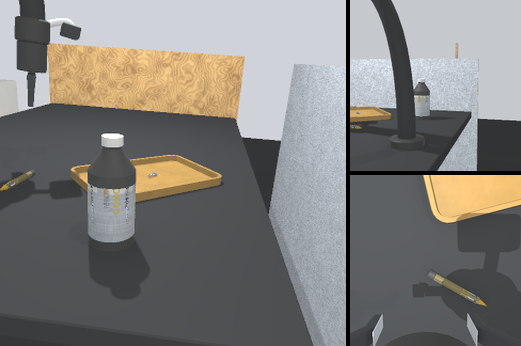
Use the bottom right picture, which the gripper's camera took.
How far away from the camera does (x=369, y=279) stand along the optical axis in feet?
0.992

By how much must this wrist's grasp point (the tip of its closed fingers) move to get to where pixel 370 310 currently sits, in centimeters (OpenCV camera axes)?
(-10.4, 3.7, 16.3)

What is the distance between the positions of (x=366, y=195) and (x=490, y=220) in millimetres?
195

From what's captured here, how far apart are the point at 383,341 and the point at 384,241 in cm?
18.3

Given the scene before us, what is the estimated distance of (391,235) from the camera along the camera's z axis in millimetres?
289

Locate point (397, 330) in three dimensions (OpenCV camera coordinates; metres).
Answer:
(-0.069, 0.126, 0.327)

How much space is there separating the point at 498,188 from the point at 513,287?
16.6 centimetres

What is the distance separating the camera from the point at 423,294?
0.316 metres

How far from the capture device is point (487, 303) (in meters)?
0.329

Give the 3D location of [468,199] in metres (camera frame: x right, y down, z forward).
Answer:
(0.050, -0.093, 0.283)

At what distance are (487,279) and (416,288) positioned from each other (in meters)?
0.122

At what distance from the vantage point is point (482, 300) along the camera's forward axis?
0.327 meters

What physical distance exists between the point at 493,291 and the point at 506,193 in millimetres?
159

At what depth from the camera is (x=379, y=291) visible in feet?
1.012

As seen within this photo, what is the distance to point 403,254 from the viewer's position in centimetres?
29.7

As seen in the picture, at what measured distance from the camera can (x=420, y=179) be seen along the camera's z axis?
274 millimetres

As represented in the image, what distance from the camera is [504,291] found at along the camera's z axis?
1.070 feet

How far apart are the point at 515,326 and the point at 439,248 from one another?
0.203 m

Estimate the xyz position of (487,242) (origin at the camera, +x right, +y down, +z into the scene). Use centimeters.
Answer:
(8.5, -2.9, 30.4)
